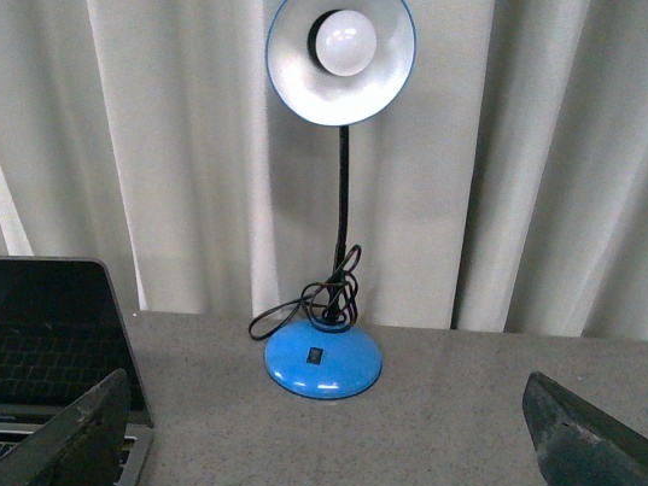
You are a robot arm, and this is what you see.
I need to move sideways to line up with the white bulb, and the move is 4.3 centimetres to the right.
Only counting the approach direction, the white bulb is forward of the fingertip plane by 33.7 centimetres.
